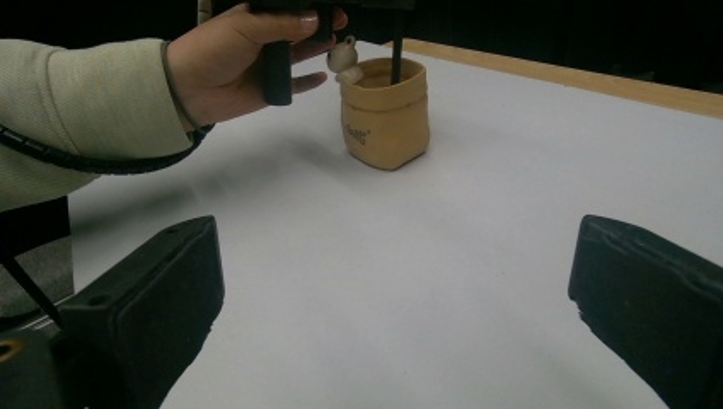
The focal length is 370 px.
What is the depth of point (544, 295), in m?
0.214
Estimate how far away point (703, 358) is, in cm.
6.2
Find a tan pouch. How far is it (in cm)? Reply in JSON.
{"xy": [384, 120], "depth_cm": 30.5}
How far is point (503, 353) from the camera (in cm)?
19.0
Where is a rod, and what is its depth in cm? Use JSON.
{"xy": [396, 63], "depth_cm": 31.7}
